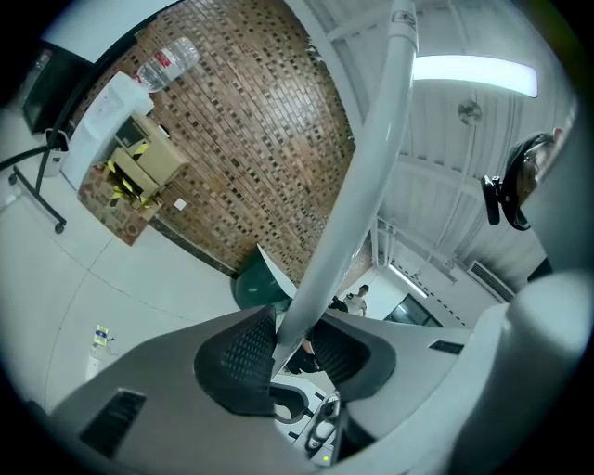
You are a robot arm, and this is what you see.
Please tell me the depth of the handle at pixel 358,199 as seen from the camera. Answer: 0.2 ft
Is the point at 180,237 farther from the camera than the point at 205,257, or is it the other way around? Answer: the point at 205,257
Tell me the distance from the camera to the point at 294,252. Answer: 7.0 ft
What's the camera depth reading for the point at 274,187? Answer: 4.8 ft
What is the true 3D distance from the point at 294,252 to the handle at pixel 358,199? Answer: 6.9 ft
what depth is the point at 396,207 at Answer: 7.6 ft
